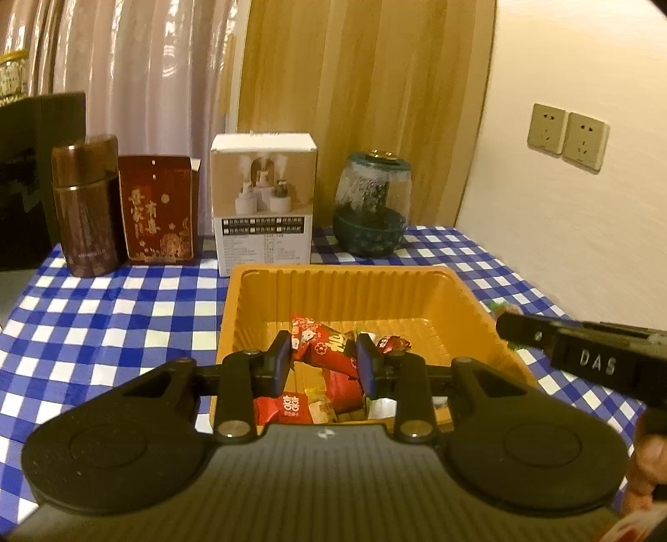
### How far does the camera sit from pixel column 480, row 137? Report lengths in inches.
23.6 inches

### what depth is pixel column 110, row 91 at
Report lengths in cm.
91.7 centimetres

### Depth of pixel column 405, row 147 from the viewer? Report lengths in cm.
56.9 centimetres

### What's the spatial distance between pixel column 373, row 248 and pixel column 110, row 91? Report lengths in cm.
126.3 centimetres

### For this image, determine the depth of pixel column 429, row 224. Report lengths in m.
0.689 metres

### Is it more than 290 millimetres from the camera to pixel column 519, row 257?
Yes

